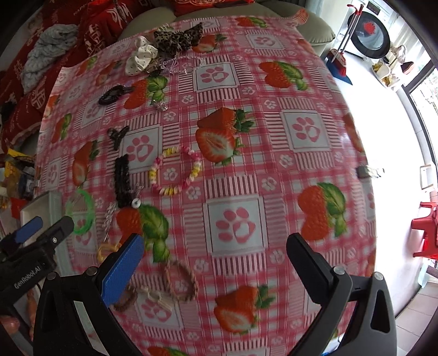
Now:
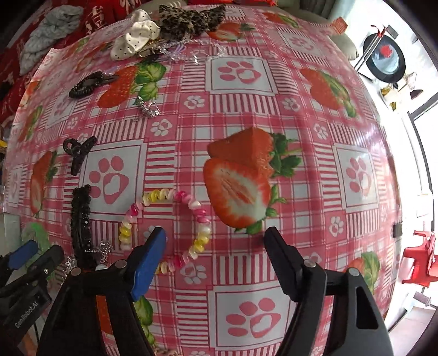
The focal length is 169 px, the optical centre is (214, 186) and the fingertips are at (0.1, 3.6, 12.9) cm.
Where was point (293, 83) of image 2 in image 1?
[251, 76]
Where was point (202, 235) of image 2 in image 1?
[196, 167]
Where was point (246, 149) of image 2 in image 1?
[219, 120]
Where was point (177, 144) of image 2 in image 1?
[180, 123]
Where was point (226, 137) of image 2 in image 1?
[207, 116]
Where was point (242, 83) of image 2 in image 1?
[216, 82]
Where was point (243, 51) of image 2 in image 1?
[217, 59]
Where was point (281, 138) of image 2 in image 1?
[241, 111]
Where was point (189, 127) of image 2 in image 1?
[185, 114]
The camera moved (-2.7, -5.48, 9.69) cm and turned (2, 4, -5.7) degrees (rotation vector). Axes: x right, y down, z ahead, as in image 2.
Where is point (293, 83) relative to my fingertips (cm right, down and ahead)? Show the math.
Match in image 1: (251, 76)
Lens distortion: too large to triangulate
Estimated depth: about 15.4 cm
Right of the camera: about 9.2 cm
Down from the camera: about -12.0 cm
Offset = (right, down, depth) - fingertips = (9.2, -12.0, 15.4) - (0.1, 3.6, 12.9) = (9.1, -15.6, 2.5) cm
Would the fingertips close on that exact spot? no
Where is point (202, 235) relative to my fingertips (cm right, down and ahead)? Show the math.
Match in image 1: (196, 167)
Lens distortion: small
With the camera's turn undone = (196, 167) rotated by (-2, -4, 5.7) degrees = (186, 171)
Parallax in y = 171 - 235 = -64 px
Pixels from centre = 171 - 186 = -15 px
Depth = (focal length * move down - pixels from centre * move ahead) / parallax = (169 * (-5.48) - (-15) * 9.69) / (-64) = (-926.12 - (-145.35)) / (-64) = -780.77 / (-64) = 12.2 cm
Right of the camera = (x - centre x) * depth / focal length = (202 - 214) * 12.2 / 169 = -0.9 cm
Down from the camera = (y - centre y) * depth / focal length = (235 - 186) * 12.2 / 169 = 3.5 cm
Offset = (right, down, depth) - fingertips = (-0.9, 3.5, 12.2) - (0.1, 3.6, 12.9) = (-1.0, -0.1, -0.7) cm
Would the fingertips close on that exact spot? yes
